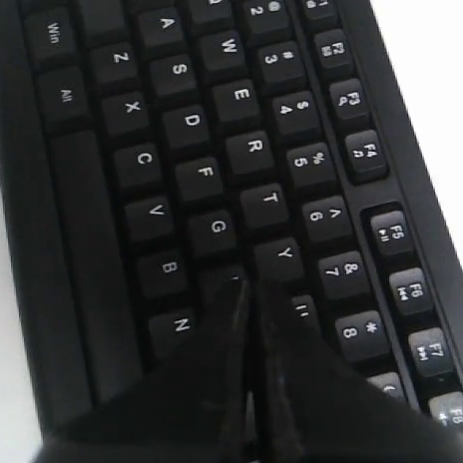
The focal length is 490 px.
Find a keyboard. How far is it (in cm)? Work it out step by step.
Pixel: (178, 134)
Endpoints: (7, 223), (444, 223)
Size in the image = 444 - 7 = 437 px
Real size ~ 14.6 cm
Distance from the camera = focal length * real size / size in the image = 490 * 14.6 / 437 = 16.4 cm
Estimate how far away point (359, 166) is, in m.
0.164
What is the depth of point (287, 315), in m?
0.096
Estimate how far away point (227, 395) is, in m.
0.066
